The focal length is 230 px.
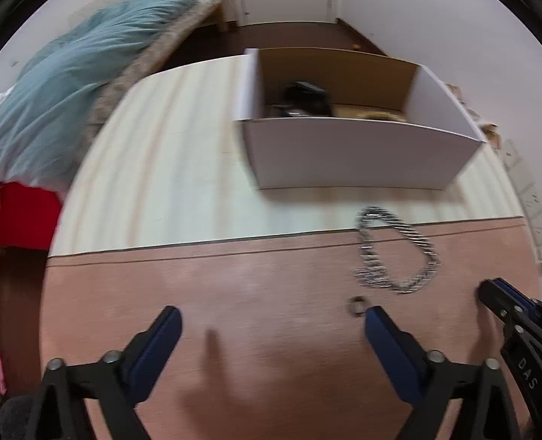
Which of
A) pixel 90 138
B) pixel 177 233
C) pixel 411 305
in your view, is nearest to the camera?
pixel 411 305

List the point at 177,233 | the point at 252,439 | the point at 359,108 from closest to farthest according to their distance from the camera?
the point at 252,439 → the point at 177,233 → the point at 359,108

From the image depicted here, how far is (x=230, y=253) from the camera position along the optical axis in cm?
16.0

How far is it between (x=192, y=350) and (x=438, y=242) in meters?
0.203

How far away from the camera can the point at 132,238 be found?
0.171m

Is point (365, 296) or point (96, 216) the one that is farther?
point (96, 216)

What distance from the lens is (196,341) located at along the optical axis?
5.21 inches

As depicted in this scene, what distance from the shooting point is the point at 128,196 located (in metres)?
0.192

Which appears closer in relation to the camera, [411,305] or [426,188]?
[411,305]

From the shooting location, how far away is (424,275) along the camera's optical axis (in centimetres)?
14.1

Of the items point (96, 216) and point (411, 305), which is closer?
point (411, 305)

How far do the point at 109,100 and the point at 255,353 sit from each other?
509 millimetres

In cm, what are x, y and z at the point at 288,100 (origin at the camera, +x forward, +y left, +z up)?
(21.9, -1.7, 12.5)

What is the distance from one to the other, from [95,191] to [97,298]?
0.398 feet

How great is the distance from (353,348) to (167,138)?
0.839 feet

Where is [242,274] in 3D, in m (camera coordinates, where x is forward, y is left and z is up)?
(0.152, 0.019, -0.037)

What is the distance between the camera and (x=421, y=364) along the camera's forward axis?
0.056 metres

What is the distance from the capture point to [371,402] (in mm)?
105

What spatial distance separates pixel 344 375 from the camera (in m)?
0.117

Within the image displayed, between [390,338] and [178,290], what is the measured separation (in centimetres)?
13.6

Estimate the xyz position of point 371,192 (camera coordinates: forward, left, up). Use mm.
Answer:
(176, -81, 23)

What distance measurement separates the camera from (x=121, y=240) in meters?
0.171

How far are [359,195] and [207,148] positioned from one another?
142 mm
